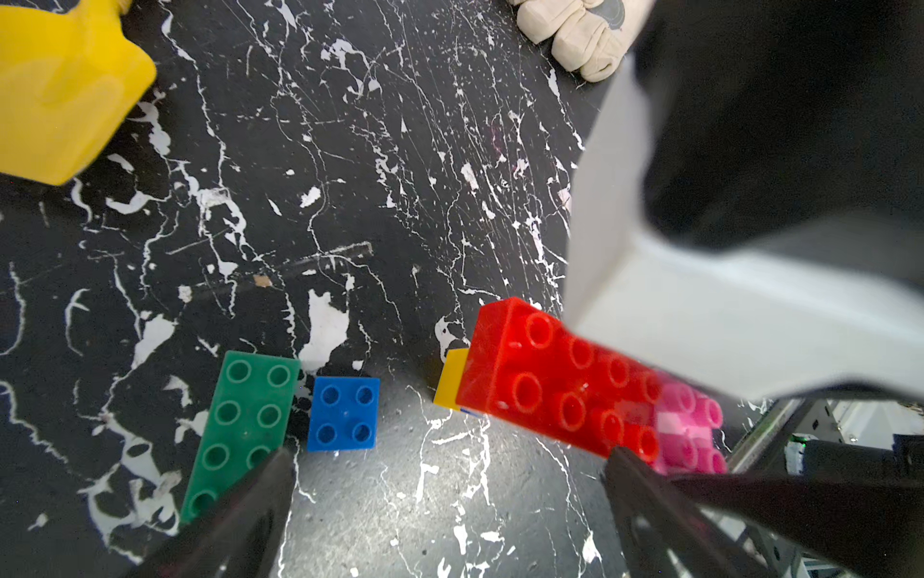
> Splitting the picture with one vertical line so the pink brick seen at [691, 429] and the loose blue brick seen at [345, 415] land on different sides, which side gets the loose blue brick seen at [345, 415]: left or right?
left
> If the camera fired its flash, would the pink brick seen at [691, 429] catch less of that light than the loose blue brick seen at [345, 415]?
no
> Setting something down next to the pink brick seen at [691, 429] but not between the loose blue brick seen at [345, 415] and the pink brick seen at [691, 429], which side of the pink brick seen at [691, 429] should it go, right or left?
right
